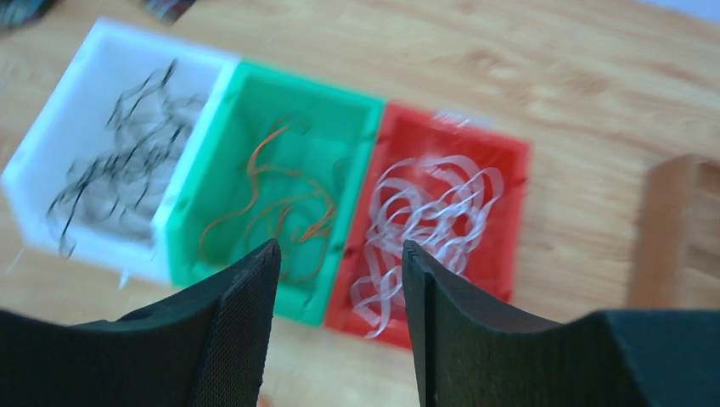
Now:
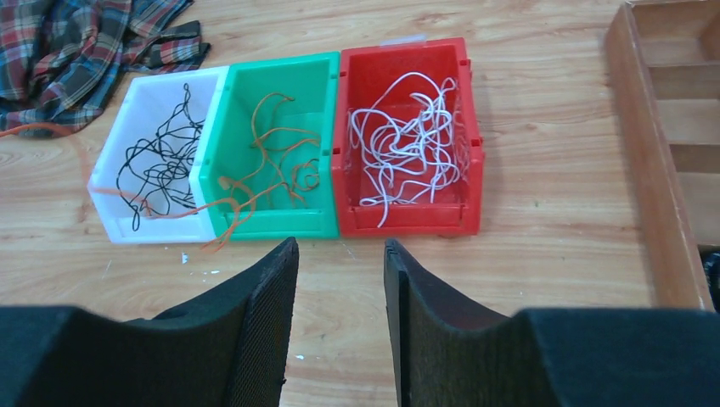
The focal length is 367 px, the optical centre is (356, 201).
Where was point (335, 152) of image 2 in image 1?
[349, 252]
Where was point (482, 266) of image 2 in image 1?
hidden
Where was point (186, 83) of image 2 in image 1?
[175, 59]
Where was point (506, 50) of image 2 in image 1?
[553, 140]
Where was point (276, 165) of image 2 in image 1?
[263, 195]
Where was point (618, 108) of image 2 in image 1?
[637, 255]
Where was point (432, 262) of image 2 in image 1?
[407, 372]
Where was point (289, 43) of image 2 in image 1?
[315, 22]
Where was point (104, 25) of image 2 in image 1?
out of view
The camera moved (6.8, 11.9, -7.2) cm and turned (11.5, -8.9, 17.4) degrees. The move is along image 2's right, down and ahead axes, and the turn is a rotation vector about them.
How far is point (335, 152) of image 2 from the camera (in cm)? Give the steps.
Same point in image 1: (349, 252)
Lens distortion: small
With the camera's turn undone = (349, 252) rotated by (-11.5, 8.9, -17.4) degrees = (435, 321)
Disparity in y = 321 − 152 = 169 px
Pixels from centre = 321 − 201 = 120 px
Depth = (focal length × move down − pixels from centre × move ahead) ÷ disparity = (367 × 11.9 − 120 × (-7.2)) ÷ 169 = (4367.3 − (-864)) ÷ 169 = 5231.3 ÷ 169 = 31.0 cm
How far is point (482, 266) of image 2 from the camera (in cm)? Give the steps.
Same point in image 1: hidden, so can't triangulate
Estimated depth ≈ 32.1 cm
